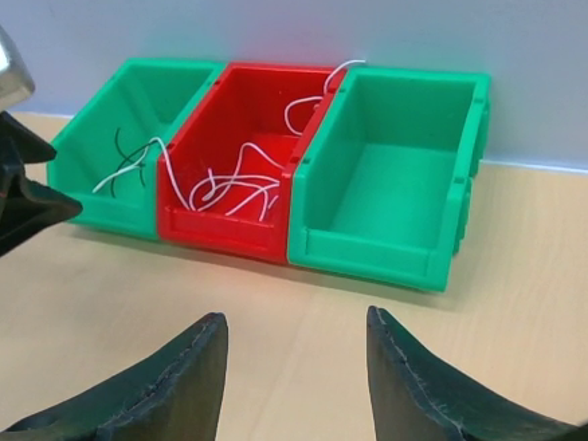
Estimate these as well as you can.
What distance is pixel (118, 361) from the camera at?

about 40.7 cm

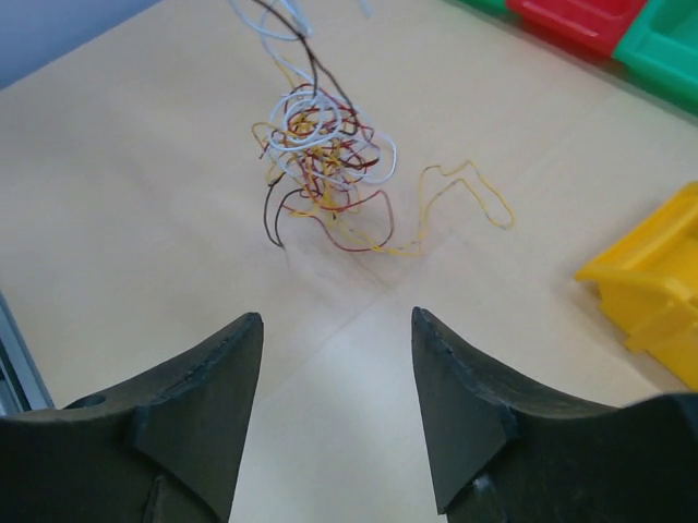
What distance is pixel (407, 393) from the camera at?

about 29.4 cm

